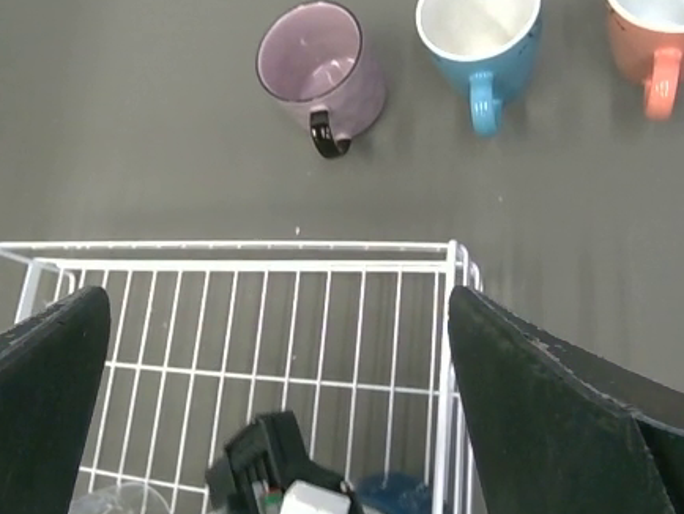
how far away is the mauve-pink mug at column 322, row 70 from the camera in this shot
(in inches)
Approximately 21.8 inches.
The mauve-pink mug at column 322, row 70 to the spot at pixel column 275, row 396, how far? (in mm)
Approximately 290 millimeters.
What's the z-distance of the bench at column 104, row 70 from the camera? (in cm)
Approximately 65.4 centimeters.
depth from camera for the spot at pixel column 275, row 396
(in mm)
Approximately 504 millimeters.
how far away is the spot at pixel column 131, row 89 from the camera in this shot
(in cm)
Approximately 63.4 centimeters.
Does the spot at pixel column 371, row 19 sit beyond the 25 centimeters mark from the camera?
Yep.
